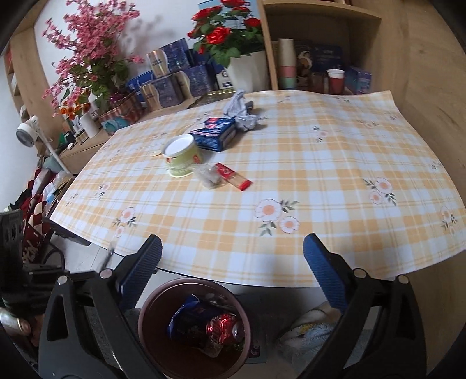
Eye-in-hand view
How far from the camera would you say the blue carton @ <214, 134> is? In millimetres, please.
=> approximately 363 mm
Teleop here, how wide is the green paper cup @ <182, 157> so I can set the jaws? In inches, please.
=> approximately 2.8 in
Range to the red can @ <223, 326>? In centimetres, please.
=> approximately 37.0 cm
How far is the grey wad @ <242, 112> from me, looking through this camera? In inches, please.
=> approximately 16.5 in
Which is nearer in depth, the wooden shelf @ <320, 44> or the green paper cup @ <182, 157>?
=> the green paper cup
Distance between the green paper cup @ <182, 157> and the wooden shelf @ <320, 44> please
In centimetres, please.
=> approximately 80.7 cm
